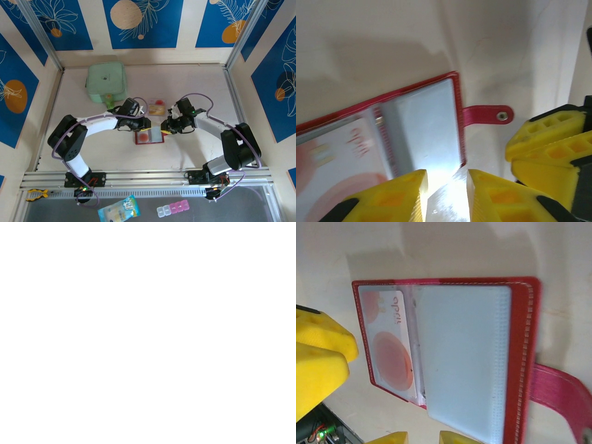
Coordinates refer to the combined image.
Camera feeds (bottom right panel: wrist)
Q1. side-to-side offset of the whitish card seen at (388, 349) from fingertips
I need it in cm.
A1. left: 2.9

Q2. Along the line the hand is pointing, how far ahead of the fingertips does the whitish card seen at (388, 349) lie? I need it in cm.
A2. 10.4

